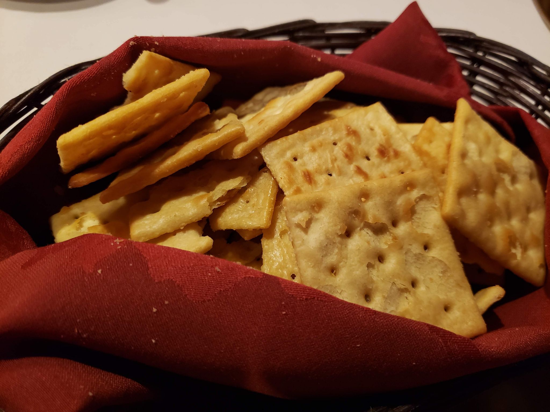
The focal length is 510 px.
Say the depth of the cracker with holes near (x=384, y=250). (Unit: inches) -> 5.6 inches
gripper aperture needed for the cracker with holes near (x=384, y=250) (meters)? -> 0.042 meters
